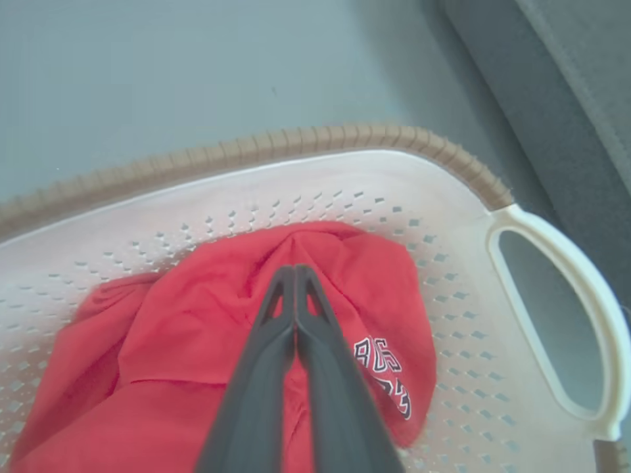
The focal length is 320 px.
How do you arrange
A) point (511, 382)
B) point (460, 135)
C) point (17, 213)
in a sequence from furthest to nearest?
point (460, 135) > point (511, 382) > point (17, 213)

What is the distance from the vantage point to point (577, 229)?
0.285 m

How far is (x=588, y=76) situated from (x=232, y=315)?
307 millimetres

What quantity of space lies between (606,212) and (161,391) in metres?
0.344

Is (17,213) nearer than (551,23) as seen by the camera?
Yes

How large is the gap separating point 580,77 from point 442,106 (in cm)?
15.3

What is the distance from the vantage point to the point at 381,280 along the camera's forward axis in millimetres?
188

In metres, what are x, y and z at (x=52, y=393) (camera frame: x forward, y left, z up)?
(0.156, 0.139, -0.084)

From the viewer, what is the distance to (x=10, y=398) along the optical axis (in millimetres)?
166

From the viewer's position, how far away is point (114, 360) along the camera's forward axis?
172 mm

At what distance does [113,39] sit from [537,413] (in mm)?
447

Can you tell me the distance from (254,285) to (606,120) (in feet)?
0.930

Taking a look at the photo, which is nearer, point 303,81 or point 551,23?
point 551,23

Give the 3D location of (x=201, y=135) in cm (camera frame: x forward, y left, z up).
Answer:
(31.0, 11.0, 9.8)

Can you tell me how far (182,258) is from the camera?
0.189 meters

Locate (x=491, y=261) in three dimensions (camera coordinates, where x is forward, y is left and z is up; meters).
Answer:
(0.170, -0.092, -0.013)

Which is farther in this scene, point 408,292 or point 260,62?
point 260,62

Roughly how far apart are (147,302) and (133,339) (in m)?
0.020

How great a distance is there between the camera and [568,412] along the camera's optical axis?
0.151m

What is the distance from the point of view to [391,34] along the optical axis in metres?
0.399

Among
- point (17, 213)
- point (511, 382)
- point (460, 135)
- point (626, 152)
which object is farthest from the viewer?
point (460, 135)

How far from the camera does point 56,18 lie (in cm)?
28.9

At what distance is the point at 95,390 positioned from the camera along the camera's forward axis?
16.7 centimetres
